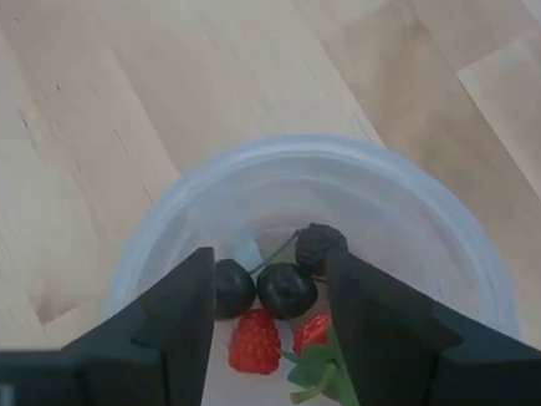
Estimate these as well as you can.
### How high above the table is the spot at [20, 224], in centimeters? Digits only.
0.0

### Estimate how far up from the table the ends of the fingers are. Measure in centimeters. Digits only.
8.1

